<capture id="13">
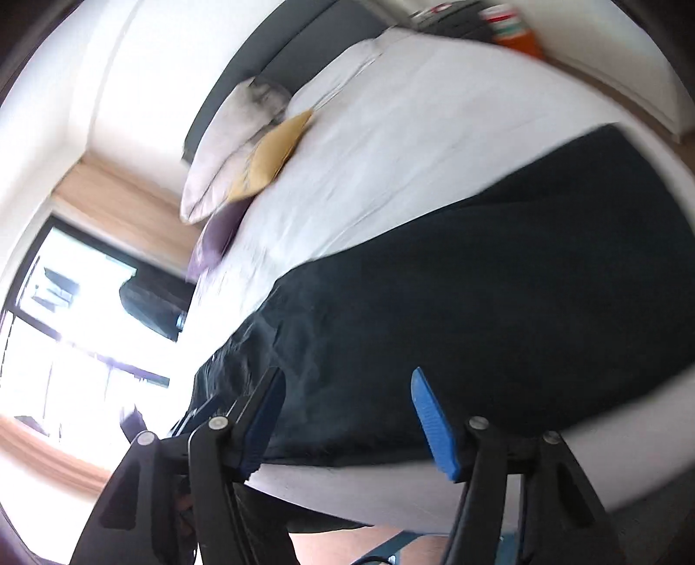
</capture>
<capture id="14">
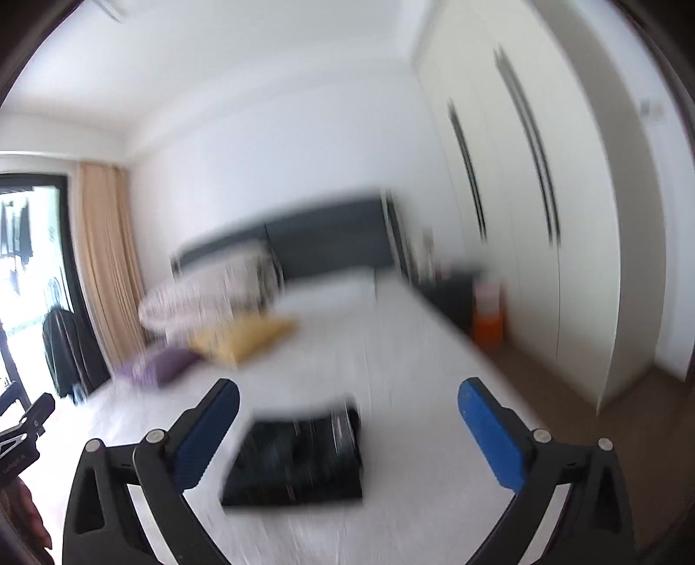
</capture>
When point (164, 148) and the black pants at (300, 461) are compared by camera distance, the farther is point (164, 148).
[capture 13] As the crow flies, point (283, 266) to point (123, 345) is 272.5 cm.
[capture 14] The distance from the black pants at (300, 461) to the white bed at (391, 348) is 59.3 cm.
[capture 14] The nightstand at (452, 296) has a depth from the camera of 201.8 cm.
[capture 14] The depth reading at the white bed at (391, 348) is 91.0 cm.
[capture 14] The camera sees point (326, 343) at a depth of 110.9 cm.
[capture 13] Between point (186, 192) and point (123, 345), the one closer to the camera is point (186, 192).
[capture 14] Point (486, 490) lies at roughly 28.2 cm from the camera.
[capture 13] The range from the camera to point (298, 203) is 60.7 cm.
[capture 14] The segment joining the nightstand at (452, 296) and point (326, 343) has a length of 131.3 cm.
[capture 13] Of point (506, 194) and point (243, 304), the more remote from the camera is point (243, 304).
